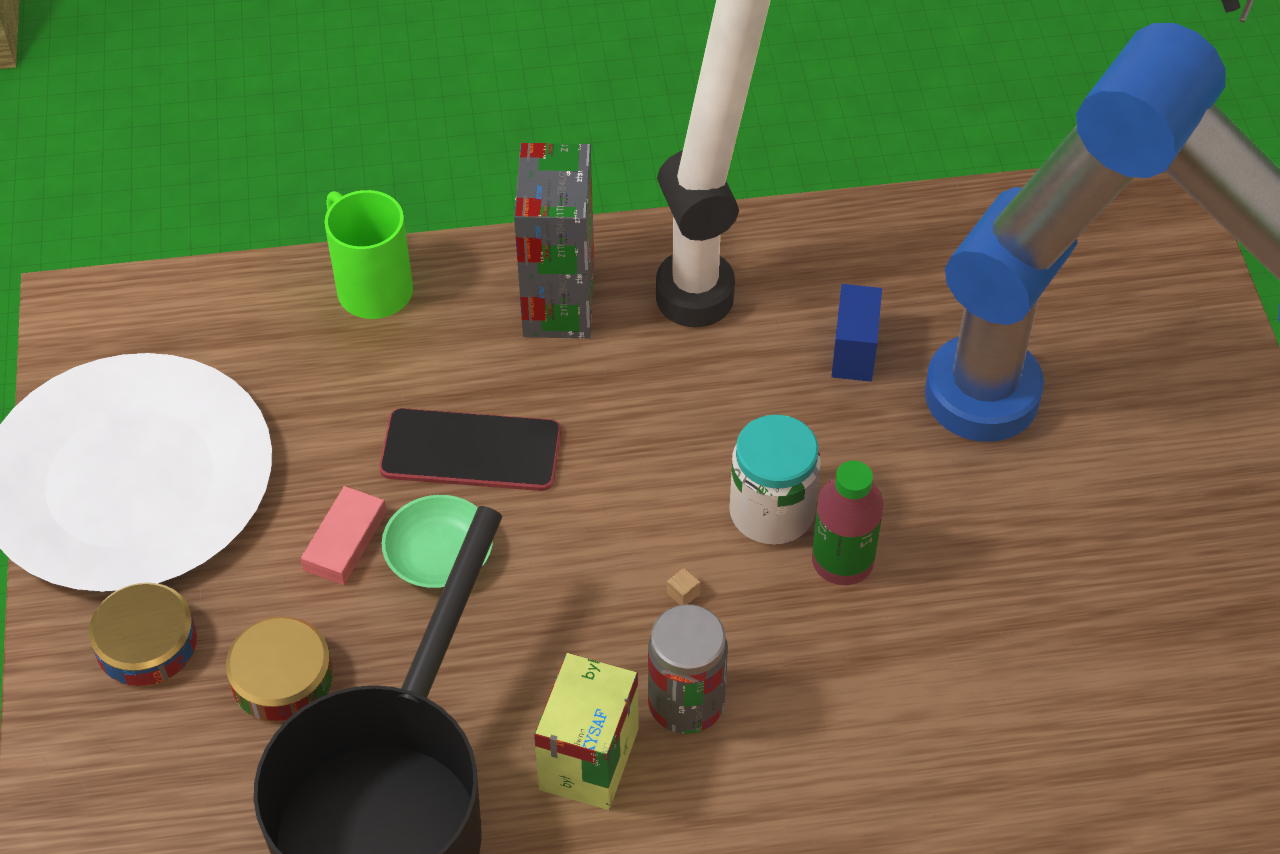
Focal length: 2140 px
[INFO] the spot at pixel (554,176) distance from viewpoint: 1.90 m
[INFO] depth to the spot at pixel (620,193): 2.95 m
[INFO] depth at the can at pixel (143,634): 1.77 m
[INFO] spatial distance the bottle at pixel (847,525) to the box at pixel (343,535): 0.44 m
[INFO] the box at pixel (343,535) depth (from camera): 1.85 m
[INFO] camera-to-bottle at pixel (847,525) distance: 1.77 m
[INFO] the phone at pixel (471,449)–the can at pixel (143,634) distance: 0.33 m
